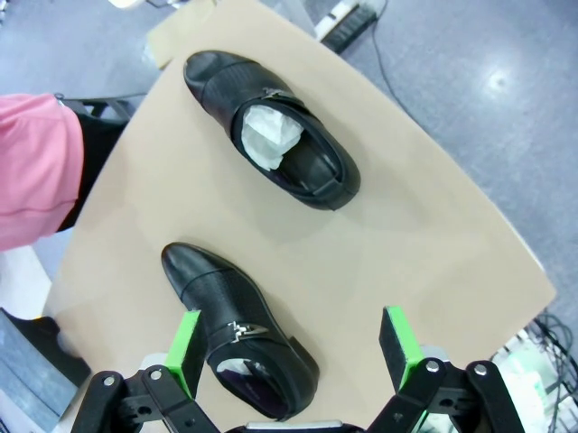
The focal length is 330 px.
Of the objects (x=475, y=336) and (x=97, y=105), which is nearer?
(x=475, y=336)

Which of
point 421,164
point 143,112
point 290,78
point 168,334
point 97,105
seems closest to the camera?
point 421,164

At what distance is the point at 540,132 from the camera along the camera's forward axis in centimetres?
95.7

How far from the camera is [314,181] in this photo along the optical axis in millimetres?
322

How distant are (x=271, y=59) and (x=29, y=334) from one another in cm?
69.0

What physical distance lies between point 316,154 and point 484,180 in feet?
3.29

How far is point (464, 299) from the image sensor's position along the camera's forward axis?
1.130 feet

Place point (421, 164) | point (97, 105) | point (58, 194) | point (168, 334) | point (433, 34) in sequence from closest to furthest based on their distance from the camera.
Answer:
1. point (421, 164)
2. point (168, 334)
3. point (58, 194)
4. point (433, 34)
5. point (97, 105)

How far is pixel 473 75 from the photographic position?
3.334ft

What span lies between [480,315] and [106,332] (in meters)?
0.61

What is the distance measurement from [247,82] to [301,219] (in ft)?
0.56

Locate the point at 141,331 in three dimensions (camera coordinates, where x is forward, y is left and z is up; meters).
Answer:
(0.495, 0.250, -0.182)

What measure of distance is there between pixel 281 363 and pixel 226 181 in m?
0.23

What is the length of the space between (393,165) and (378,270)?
0.12 meters

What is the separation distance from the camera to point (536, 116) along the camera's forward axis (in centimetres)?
95.6

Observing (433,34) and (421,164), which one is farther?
(433,34)

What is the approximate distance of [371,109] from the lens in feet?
1.15

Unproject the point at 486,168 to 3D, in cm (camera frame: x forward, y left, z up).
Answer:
(104.9, -72.8, 20.5)

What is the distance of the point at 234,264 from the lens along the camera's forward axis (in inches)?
16.69

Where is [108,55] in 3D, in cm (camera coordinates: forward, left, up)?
(154.9, 106.5, 99.4)

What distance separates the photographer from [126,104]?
1.53 m

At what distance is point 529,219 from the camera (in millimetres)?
1012
